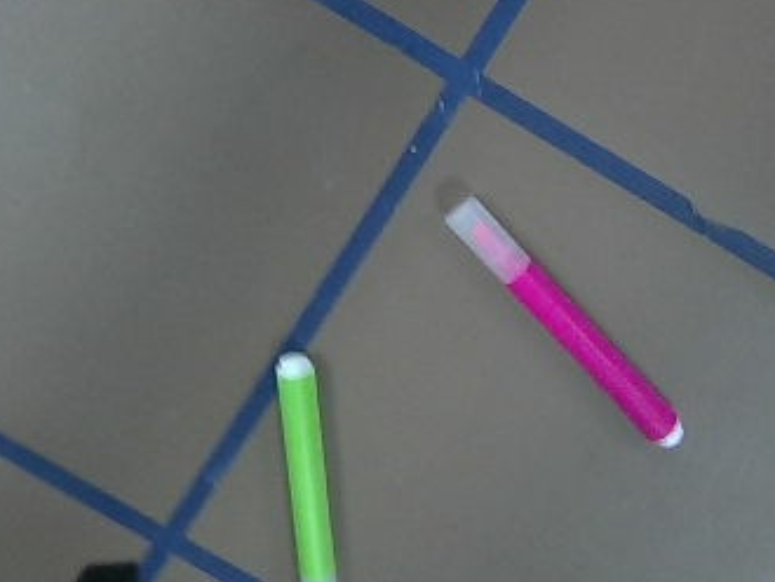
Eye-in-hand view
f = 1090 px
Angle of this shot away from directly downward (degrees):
17 deg
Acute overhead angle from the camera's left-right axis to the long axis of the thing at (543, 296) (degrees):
47 deg
